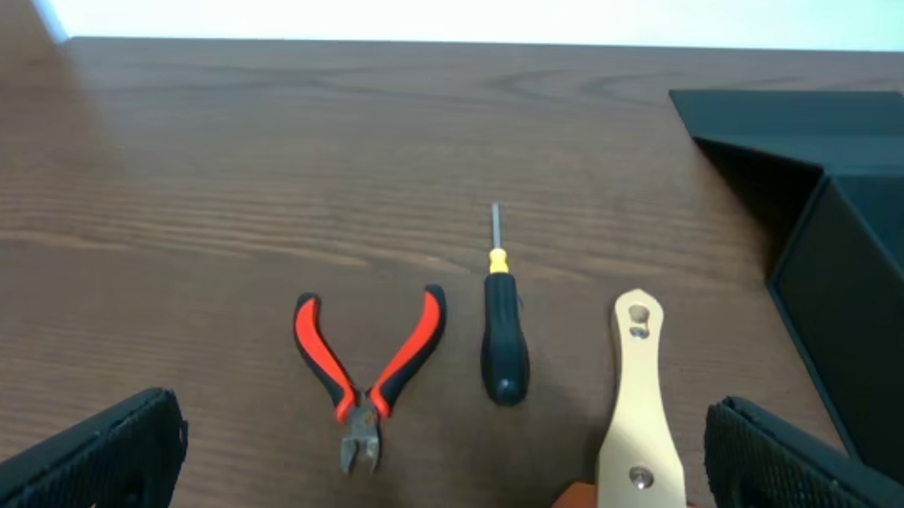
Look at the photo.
1. What's the approach-axis offset to the screwdriver from the fingertips?
About 14.1 cm, forward only.
2. How far off is the red-and-black tool handle near (x=422, y=341) from the hand's fingertips?
roughly 18.9 cm
3. how far ahead of the gripper tips is the pliers along its axis
Roughly 12.3 cm.
